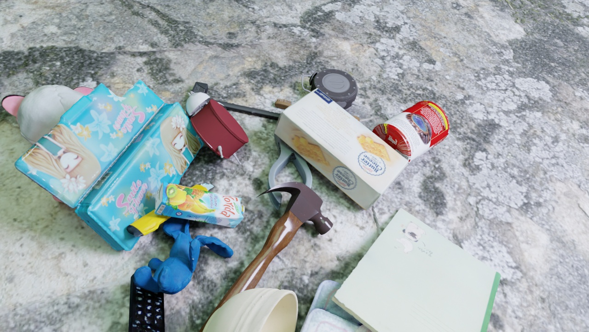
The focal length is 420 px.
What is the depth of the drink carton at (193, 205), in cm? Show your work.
Edges: (156, 197), (243, 213)
Real span ≈ 12.8 cm
Span in pixels = √((243 − 156)² + (213 − 197)²) = 88 px
Depth = focal length × real span / span in pixels = 420 × 12.8 / 88 = 61.1 cm
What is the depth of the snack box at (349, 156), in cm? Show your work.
Edges: (289, 106), (387, 188)
Real span ≈ 21.5 cm
Span in pixels = √((387 − 289)² + (188 − 106)²) = 128 px
Depth = focal length × real span / span in pixels = 420 × 21.5 / 128 = 70.5 cm
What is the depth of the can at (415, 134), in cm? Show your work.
Edges: (387, 144), (443, 110)
Real span ≈ 11.7 cm
Span in pixels = √((443 − 387)² + (144 − 110)²) = 66 px
Depth = focal length × real span / span in pixels = 420 × 11.7 / 66 = 74.5 cm
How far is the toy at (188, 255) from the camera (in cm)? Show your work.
Edges: (187, 219), (144, 289)
Real span ≈ 10.6 cm
Span in pixels = √((187 − 144)² + (289 − 219)²) = 82 px
Depth = focal length × real span / span in pixels = 420 × 10.6 / 82 = 54.3 cm
